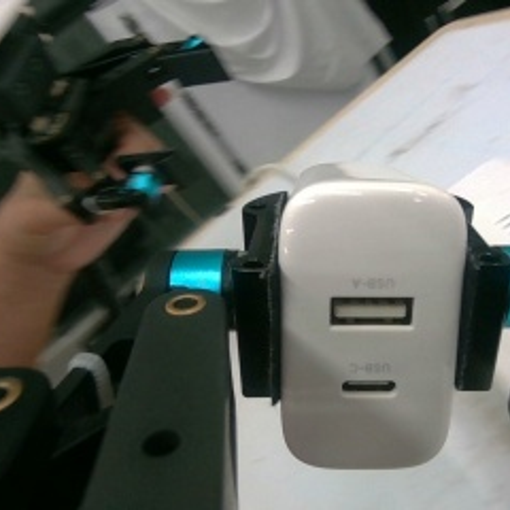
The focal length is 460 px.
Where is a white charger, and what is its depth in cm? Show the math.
Position in the image: (375, 228)
Edge pixels: (283, 316), (457, 316)
Apparent size = 457 - 283 = 174 px
Physical size ≈ 3.2 cm
Depth = focal length · physical size / apparent size = 460 · 3.2 / 174 = 8.5 cm
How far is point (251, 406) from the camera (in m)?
0.283
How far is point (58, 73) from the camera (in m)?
0.283
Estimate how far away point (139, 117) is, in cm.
29.9
